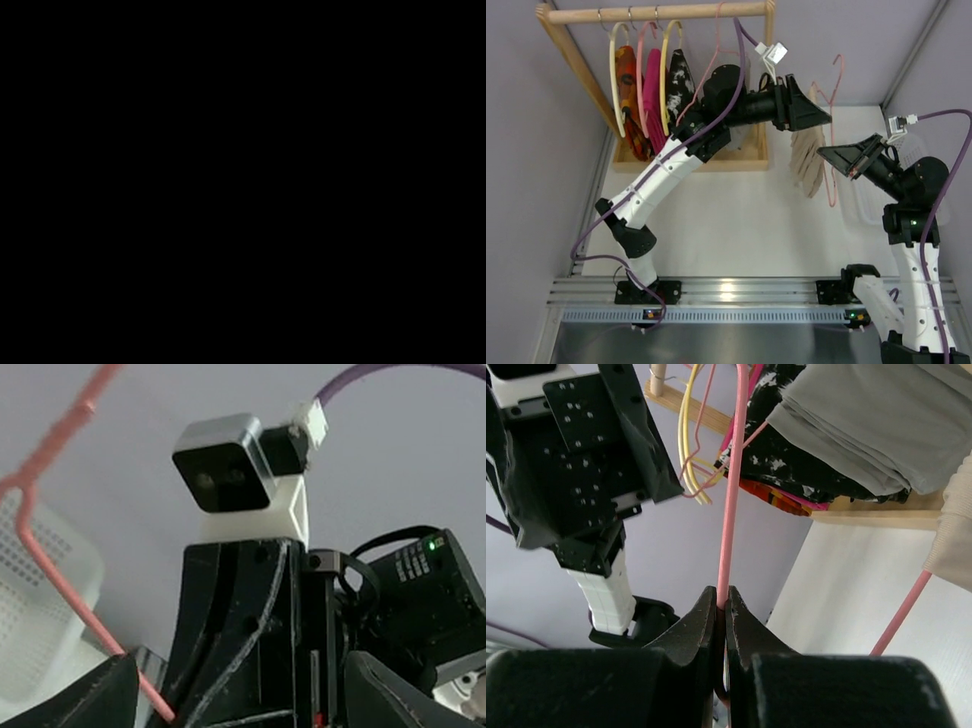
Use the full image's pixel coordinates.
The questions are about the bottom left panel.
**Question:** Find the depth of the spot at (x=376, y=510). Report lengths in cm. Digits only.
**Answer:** 64.2

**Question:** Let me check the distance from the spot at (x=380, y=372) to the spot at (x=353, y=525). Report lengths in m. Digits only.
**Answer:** 0.176

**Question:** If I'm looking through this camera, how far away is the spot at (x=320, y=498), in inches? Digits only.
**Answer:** 25.1

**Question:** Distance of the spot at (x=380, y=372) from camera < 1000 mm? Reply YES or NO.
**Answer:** YES.

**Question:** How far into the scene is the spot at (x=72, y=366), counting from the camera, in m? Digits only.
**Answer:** 0.586

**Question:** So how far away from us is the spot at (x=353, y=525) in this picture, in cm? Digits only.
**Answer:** 65.5

